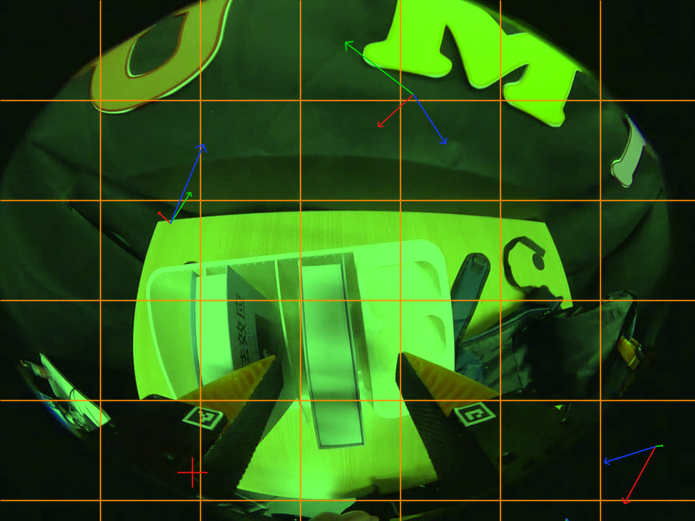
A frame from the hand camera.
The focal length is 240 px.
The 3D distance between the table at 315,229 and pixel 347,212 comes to 0.076m.
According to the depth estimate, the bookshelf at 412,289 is 0.210m from the camera.
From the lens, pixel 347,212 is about 0.445m away.
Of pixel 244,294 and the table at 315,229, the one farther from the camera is the table at 315,229.
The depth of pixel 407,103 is 0.208m.
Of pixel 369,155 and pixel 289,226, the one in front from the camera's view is pixel 369,155.
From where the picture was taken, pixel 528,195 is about 0.354m away.
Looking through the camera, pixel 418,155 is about 0.290m away.
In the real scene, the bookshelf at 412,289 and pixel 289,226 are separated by 0.298m, point to point.
